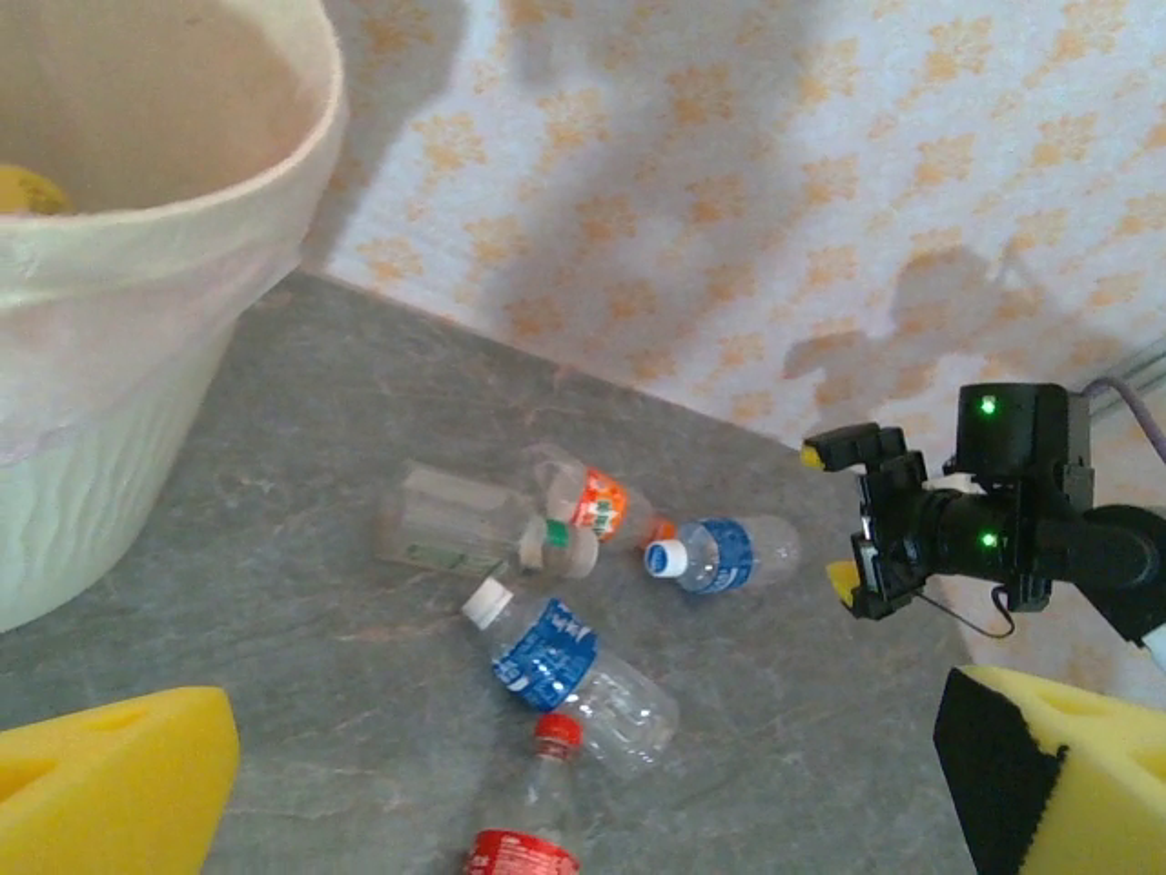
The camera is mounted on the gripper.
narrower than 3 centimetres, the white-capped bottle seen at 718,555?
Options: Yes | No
No
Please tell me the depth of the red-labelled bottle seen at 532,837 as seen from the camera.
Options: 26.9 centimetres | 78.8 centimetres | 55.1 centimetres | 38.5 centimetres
38.5 centimetres
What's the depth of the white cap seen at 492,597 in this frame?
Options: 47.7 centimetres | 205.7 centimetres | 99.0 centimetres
47.7 centimetres
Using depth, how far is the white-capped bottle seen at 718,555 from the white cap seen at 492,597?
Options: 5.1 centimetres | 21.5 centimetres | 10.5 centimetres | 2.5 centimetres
21.5 centimetres
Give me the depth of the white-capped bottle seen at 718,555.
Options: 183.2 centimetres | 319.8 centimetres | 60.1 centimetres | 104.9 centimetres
60.1 centimetres
